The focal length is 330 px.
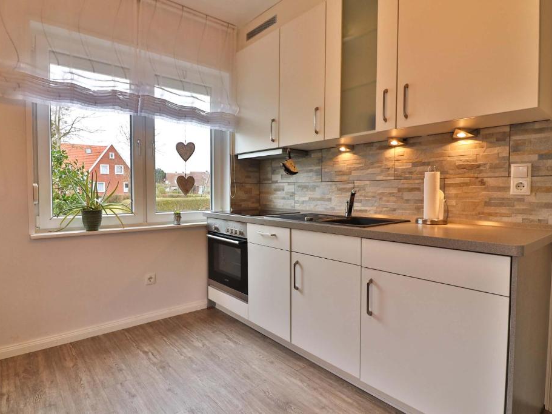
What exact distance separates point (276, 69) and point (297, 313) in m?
1.78

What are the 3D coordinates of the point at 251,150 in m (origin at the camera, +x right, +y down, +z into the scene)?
(-0.22, -0.49, 2.80)

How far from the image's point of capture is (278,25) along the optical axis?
8.36 feet

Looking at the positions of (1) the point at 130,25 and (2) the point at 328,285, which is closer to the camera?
(2) the point at 328,285

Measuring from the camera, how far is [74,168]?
232cm

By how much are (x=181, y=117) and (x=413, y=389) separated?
2.41 meters

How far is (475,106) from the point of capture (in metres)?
1.48

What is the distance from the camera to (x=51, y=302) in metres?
2.20

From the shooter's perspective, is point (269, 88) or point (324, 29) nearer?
point (324, 29)

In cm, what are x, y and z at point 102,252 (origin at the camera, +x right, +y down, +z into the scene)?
(-131, 34, 240)

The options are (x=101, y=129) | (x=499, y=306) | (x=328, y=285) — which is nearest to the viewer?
(x=499, y=306)

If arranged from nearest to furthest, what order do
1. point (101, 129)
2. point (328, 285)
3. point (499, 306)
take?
1. point (499, 306)
2. point (328, 285)
3. point (101, 129)

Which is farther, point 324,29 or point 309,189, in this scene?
point 309,189

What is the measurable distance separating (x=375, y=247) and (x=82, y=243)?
2017 mm

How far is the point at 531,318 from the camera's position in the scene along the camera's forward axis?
4.48 feet

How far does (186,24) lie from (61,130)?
1.33m

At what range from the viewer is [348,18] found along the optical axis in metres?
2.02

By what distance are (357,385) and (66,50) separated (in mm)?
2800

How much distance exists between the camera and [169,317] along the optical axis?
8.98 ft

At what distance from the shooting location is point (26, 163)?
81.5 inches

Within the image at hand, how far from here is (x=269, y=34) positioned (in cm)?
255

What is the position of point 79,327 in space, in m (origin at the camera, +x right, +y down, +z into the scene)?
(-1.44, 0.87, 2.32)

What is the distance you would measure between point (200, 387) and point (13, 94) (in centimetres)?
208
